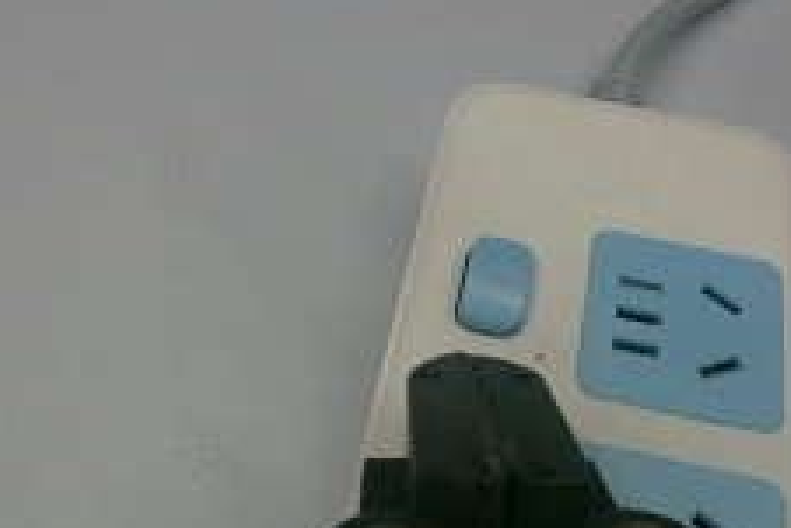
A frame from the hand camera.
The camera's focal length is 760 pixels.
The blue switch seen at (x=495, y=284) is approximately 0.4 inches in width.
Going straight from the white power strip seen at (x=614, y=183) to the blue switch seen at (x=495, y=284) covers 1.3 inches.
